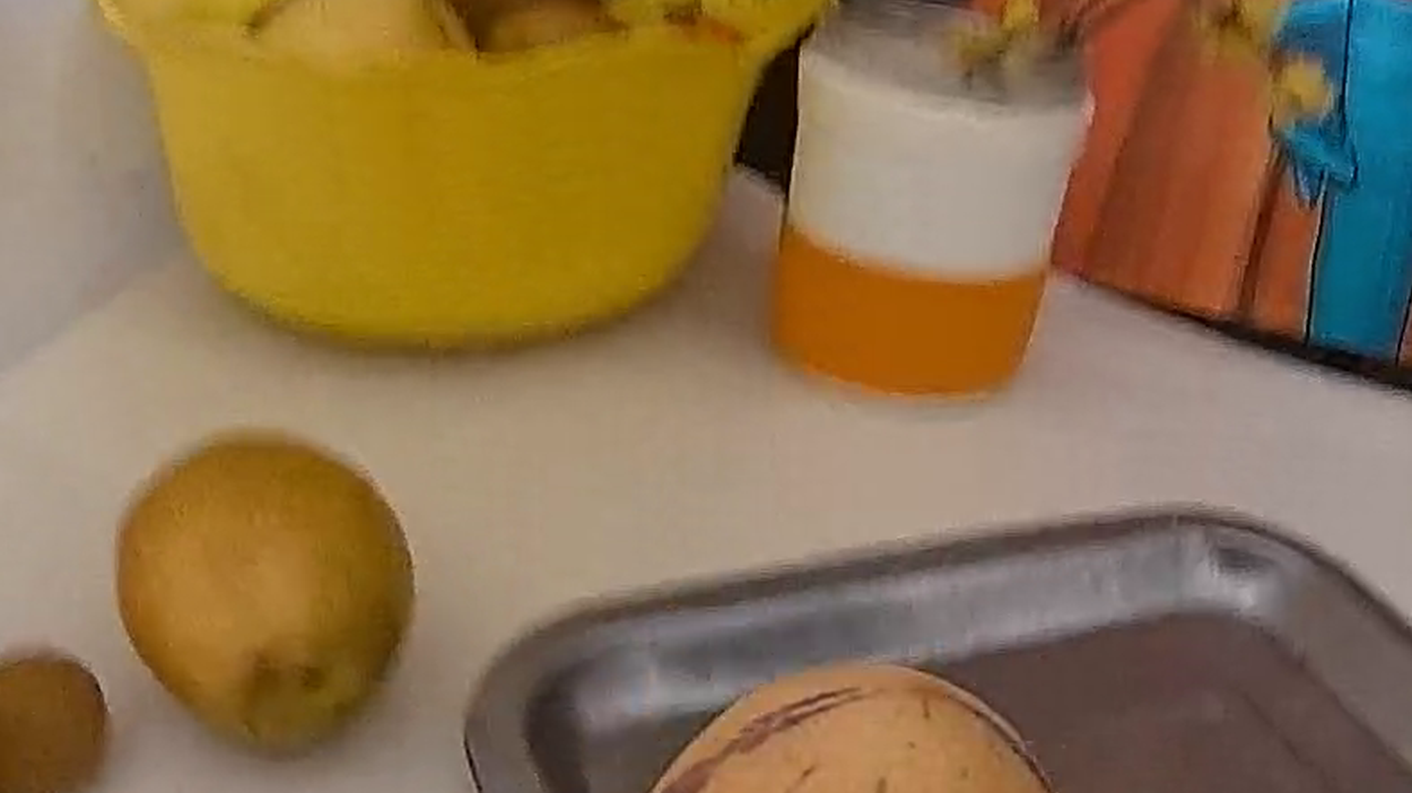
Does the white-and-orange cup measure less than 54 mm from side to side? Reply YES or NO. NO
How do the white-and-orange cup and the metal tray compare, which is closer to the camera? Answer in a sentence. The metal tray is closer.
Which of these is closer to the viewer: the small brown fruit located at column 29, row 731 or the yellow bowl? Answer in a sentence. The small brown fruit is closest.
